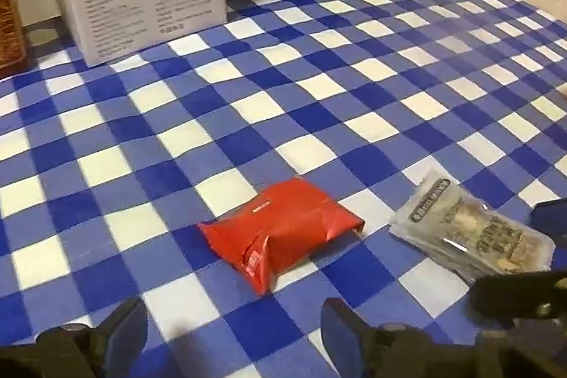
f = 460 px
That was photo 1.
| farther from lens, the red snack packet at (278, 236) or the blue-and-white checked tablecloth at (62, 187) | blue-and-white checked tablecloth |
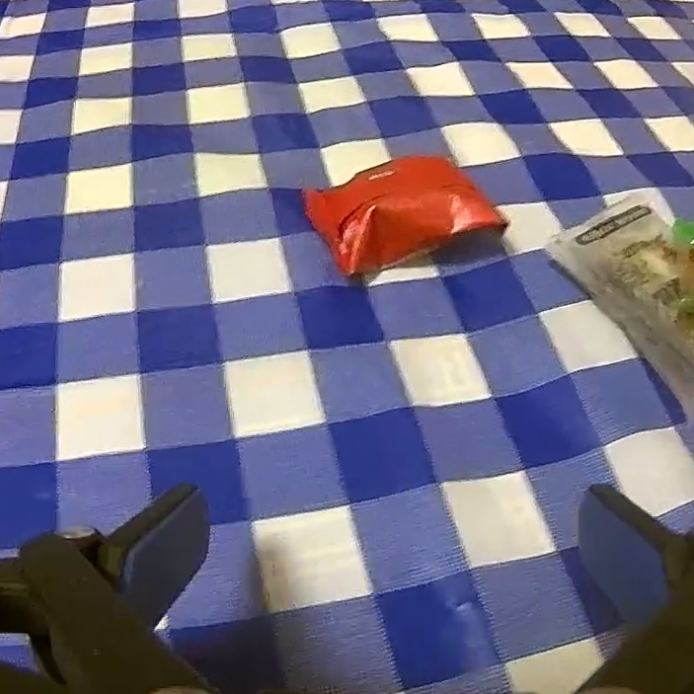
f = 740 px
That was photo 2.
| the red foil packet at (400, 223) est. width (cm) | 3.7 |
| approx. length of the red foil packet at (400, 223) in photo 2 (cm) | 6.1 |
